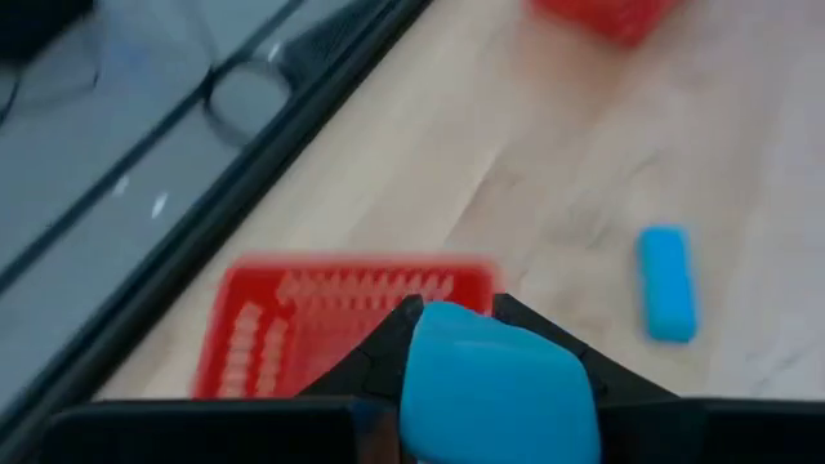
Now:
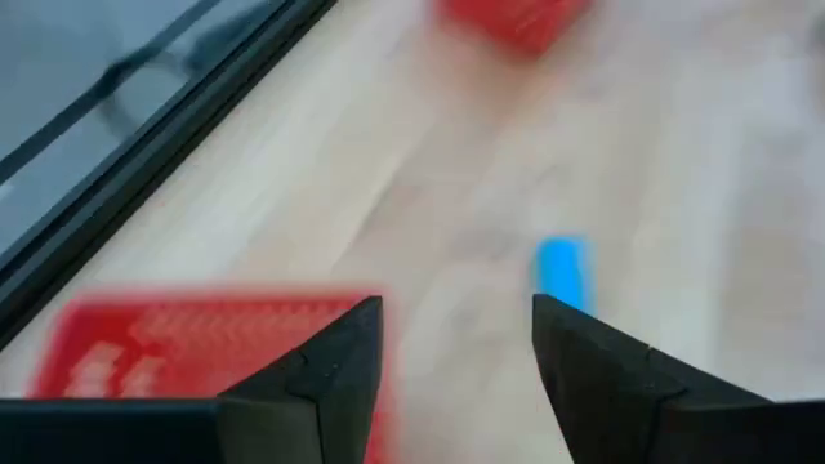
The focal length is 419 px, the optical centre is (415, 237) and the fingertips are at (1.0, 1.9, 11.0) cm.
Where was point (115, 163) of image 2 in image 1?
[236, 170]
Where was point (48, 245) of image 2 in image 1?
[197, 230]
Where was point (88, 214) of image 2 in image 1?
[222, 208]
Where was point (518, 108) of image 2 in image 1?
[616, 98]
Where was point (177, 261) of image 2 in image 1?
[303, 237]
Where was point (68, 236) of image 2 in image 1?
[211, 223]
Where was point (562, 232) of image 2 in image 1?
[664, 222]
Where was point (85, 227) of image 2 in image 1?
[222, 216]
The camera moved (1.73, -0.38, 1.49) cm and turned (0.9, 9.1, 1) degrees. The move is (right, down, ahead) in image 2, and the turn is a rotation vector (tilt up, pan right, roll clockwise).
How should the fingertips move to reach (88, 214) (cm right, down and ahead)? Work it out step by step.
In image 1: (222, 208)
Lens distortion: too large to triangulate
Estimated depth ≈ 20.3 cm
Right of the camera ≈ -16.1 cm
Down from the camera ≈ -1.1 cm
Offset = (right, down, depth) - fingertips = (-16.1, -1.1, 20.3) - (1.0, 1.9, 11.0) = (-17.1, -3.0, 9.3) cm
Would closing now pinch that exact spot? no
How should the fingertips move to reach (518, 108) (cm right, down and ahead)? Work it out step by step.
In image 1: (616, 98)
Lens distortion: small, but the point shifts too little to triangulate reliably
Estimated depth ≈ 27.0 cm
Right of the camera = (x - centre x) * depth / focal length = (518 - 415) * 27.0 / 419 = 6.6 cm
Down from the camera = (y - centre y) * depth / focal length = (108 - 237) * 27.0 / 419 = -8.3 cm
Offset = (right, down, depth) - fingertips = (6.6, -8.3, 27.0) - (1.0, 1.9, 11.0) = (5.6, -10.2, 16.0) cm
Would closing now pinch that exact spot? no
